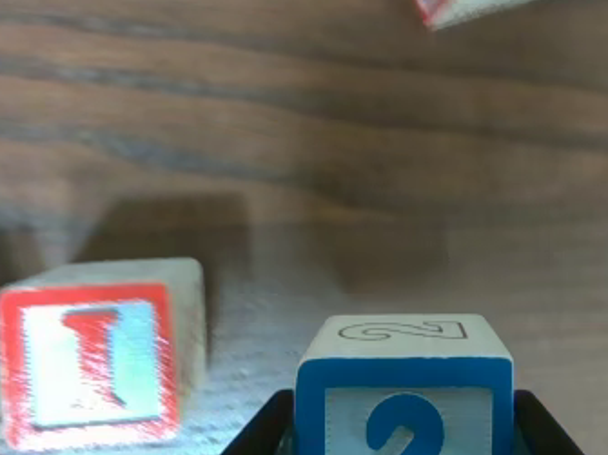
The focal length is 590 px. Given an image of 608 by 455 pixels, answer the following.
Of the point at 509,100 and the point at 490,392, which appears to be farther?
the point at 509,100

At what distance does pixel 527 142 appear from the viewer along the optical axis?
0.138 m

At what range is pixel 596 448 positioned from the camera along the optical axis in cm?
14.4

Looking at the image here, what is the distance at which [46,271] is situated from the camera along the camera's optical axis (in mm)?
142

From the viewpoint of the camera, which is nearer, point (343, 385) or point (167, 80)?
point (343, 385)

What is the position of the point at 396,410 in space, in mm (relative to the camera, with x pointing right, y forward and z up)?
(13, 79, -25)

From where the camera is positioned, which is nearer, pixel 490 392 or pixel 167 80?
pixel 490 392

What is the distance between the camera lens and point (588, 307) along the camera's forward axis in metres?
0.141

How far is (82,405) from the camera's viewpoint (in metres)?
0.113

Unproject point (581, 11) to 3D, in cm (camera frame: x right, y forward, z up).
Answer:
(6.8, 13.5, 5.3)

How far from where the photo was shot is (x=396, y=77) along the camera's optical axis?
0.451ft

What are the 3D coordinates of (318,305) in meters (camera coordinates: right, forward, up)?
(0.004, 0.142, -0.019)

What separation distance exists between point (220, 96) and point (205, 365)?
6.2 cm

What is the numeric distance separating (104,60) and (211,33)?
0.024 meters

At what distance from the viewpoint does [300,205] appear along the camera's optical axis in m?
0.140

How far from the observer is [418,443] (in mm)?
79

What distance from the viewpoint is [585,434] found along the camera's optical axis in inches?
5.67

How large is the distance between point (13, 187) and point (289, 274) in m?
0.063
